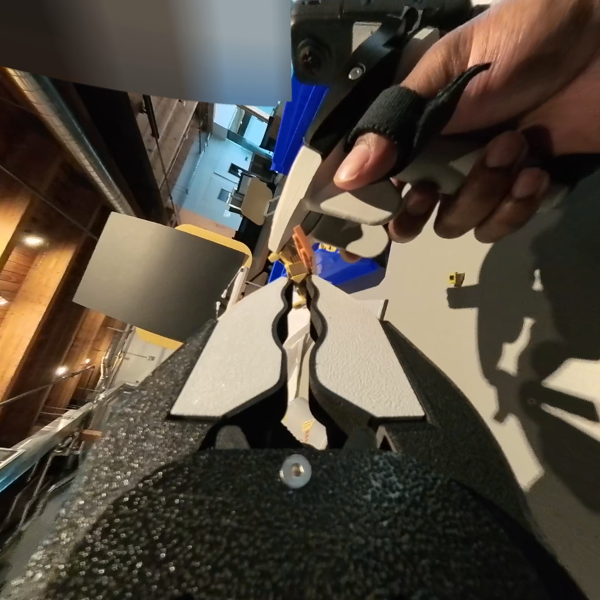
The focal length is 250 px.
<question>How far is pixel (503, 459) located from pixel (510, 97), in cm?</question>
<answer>14.3 centimeters</answer>
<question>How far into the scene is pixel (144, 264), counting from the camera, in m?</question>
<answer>0.705 meters</answer>
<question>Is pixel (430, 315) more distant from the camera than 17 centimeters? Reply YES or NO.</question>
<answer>YES</answer>
